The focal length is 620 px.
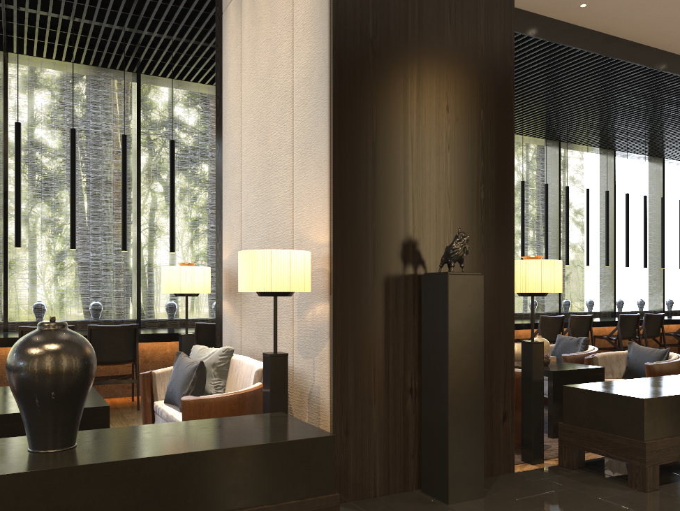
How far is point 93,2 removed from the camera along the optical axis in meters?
6.37

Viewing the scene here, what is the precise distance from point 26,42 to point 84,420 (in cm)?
558

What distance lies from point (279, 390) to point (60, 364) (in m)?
1.21

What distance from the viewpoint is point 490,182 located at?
12.3 ft

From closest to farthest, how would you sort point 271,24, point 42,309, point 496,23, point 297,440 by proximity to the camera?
point 297,440
point 496,23
point 271,24
point 42,309

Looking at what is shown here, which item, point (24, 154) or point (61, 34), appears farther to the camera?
point (24, 154)

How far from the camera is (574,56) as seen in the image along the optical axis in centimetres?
750

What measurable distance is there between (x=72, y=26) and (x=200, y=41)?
1.52m

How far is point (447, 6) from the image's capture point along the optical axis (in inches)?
145

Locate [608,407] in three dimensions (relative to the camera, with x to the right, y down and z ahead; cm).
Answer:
(158, 89, 359)

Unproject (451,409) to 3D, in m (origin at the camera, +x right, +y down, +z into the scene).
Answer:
(0.58, 0.80, 3.17)

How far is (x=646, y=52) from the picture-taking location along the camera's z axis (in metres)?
7.82

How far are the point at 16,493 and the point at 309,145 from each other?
7.60ft

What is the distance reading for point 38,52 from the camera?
296 inches

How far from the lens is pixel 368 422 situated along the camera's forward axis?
3271 millimetres

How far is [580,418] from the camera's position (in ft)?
12.3

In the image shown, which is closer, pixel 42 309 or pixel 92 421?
pixel 92 421

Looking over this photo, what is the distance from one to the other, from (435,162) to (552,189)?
8.76 metres

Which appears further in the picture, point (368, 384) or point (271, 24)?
point (271, 24)

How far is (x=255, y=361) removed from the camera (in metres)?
3.84

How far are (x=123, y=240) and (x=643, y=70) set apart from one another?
6.65 meters

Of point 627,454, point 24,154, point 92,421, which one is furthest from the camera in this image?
point 24,154

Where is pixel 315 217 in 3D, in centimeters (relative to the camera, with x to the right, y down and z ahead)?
(-14, -21, 349)
